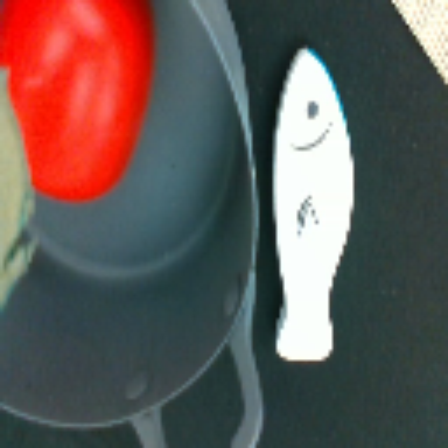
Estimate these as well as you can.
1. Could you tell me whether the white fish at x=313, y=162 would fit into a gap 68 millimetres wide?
Yes.
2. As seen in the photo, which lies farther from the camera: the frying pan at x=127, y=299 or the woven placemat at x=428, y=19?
The frying pan is more distant.
